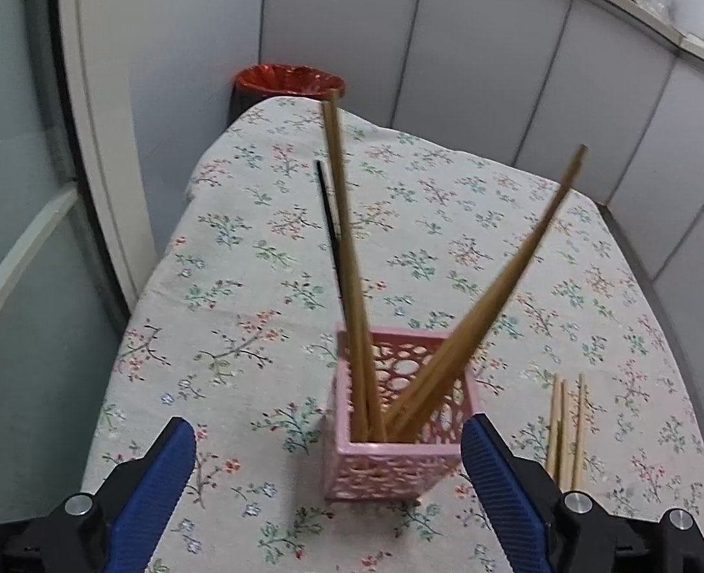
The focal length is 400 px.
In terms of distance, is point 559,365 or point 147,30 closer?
point 559,365

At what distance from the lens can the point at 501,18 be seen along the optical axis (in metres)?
0.83

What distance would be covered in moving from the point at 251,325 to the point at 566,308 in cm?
34.4

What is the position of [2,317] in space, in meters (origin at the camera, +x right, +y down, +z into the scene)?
(-0.198, 0.013, 0.163)

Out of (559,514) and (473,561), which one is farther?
(473,561)

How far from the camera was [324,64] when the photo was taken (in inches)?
38.53

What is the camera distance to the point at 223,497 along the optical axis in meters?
0.23

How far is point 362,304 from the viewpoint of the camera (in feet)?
0.63

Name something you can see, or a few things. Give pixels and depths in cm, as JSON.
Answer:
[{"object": "pink perforated holder", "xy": [391, 475], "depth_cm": 20.6}]

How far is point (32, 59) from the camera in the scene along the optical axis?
0.15 metres

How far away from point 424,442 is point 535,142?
3.685ft

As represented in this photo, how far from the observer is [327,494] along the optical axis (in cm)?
23.4

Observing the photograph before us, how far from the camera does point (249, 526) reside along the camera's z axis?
0.21 meters

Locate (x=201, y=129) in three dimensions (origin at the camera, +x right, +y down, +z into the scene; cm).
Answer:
(-30.1, -32.5, 73.0)

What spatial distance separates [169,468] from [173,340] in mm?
237

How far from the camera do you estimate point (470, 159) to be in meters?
0.61

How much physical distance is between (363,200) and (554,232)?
279mm

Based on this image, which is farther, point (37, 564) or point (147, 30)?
point (147, 30)
